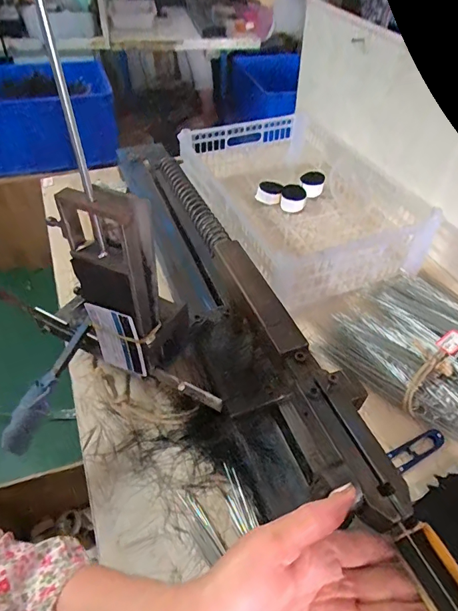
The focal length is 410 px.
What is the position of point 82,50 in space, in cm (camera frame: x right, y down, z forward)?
(-35.6, -62.1, 98.8)

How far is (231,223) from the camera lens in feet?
2.12

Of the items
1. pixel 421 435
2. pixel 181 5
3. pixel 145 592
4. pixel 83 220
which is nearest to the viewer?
pixel 145 592

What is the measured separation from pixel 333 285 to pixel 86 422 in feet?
1.26

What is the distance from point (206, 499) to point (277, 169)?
66.5 centimetres

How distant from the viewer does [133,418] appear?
0.47 m

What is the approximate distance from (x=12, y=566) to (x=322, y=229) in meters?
0.63

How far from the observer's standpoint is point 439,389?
0.48 metres

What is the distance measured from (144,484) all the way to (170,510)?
4.0cm

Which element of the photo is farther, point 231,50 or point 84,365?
point 231,50

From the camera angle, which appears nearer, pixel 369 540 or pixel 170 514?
pixel 369 540

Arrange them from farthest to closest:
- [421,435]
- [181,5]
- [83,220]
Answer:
[181,5] → [421,435] → [83,220]

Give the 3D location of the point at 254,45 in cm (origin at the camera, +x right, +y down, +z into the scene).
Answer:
(10.2, -103.9, 161.9)

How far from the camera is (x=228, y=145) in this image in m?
0.75

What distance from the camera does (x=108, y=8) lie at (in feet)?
4.20

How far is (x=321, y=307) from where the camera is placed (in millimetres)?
613

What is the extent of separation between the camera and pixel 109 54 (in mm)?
1465

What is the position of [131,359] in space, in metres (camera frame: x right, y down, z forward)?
(-0.099, 0.054, 0.411)

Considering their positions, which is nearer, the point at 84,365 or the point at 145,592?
the point at 145,592

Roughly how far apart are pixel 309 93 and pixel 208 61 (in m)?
1.00

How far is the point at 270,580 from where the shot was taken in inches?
8.24

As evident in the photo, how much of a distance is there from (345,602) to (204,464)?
8.86 inches

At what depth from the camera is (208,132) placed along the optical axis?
712 millimetres
